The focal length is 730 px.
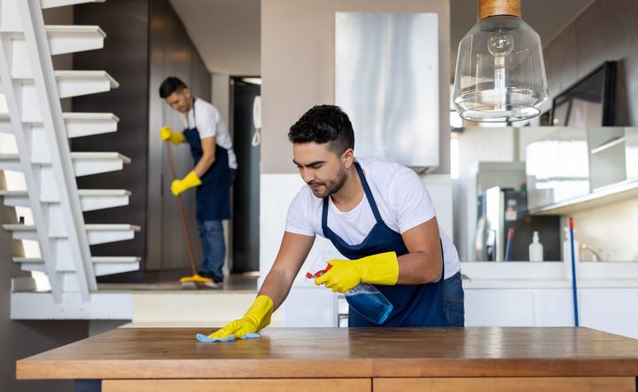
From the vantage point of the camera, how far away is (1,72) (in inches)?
124

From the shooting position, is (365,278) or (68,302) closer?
(365,278)

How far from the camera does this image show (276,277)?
227 cm

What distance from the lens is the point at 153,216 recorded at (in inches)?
226

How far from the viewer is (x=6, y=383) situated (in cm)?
392

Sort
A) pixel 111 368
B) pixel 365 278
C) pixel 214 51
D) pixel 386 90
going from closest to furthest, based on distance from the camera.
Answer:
pixel 111 368
pixel 365 278
pixel 386 90
pixel 214 51

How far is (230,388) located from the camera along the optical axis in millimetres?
1553

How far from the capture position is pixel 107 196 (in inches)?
148

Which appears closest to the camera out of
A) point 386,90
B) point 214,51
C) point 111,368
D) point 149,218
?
point 111,368

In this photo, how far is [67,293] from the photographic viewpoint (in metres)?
4.00

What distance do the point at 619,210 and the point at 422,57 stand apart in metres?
1.37

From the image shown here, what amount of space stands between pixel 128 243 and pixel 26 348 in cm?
135

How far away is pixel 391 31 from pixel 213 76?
5.07 metres

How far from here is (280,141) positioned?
12.6ft

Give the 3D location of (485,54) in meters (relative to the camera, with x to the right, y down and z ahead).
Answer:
(0.46, -0.39, 2.03)

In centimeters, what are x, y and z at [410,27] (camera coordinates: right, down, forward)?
(45, -82, 357)

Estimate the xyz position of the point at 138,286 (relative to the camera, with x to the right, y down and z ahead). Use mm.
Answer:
(-1097, 553, 4469)

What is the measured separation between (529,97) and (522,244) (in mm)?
1952

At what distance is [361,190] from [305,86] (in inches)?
65.4

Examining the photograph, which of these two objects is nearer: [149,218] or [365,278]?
[365,278]

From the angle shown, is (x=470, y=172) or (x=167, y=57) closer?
(x=470, y=172)

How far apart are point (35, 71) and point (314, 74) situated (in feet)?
4.57

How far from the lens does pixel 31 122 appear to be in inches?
132
